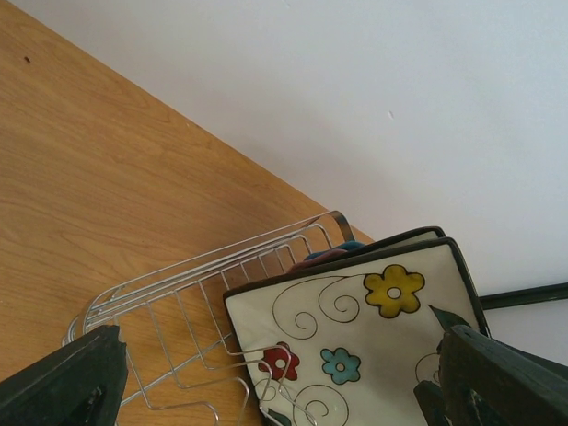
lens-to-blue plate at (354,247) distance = 15 in
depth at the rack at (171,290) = 14 in
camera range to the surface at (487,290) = 35 in
